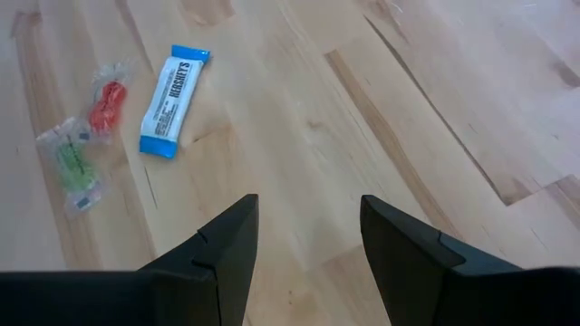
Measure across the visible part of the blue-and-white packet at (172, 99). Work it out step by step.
Physical span ≈ 9.3 cm
Edge pixels: (153, 154), (190, 48)
Apparent span = √((190 - 153)² + (154 - 48)²) = 112 px
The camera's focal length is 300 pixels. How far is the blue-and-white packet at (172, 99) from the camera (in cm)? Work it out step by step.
Depth = focal length · physical span / apparent span = 300 · 9.3 / 112 = 24.9 cm
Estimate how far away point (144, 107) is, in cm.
24.7
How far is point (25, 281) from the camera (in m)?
0.034
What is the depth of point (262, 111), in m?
0.226
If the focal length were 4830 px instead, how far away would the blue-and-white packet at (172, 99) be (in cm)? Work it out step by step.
Depth = focal length · physical span / apparent span = 4830 · 9.3 / 112 = 401.1 cm
